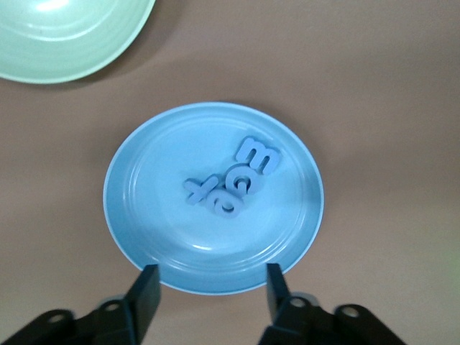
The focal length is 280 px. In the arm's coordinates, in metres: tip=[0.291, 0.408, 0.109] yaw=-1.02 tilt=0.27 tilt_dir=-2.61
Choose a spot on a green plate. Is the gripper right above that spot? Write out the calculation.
Green plate: at (56, 41)
Where the gripper would land: (219, 195)
Offset right in the picture ≈ -0.120 m
Offset up in the picture ≈ 0.132 m
Picture right, in the arm's axes = (cos(yaw), sin(yaw)) = (cos(-1.02), sin(-1.02)) = (0.523, -0.852)
Picture up, in the arm's axes = (-sin(yaw), cos(yaw)) = (0.852, 0.523)
Move = offset right * picture right + offset up * picture up = -0.120 * (0.523, -0.852) + 0.132 * (0.852, 0.523) = (0.050, 0.171) m
Target = tip + move = (0.291, 0.408) + (0.050, 0.171) = (0.341, 0.579) m
Length of the move = sqrt(0.050^2 + 0.171^2) = 0.178 m
Lined up (within 0.02 m)? 0.178 >= 0.02, so no
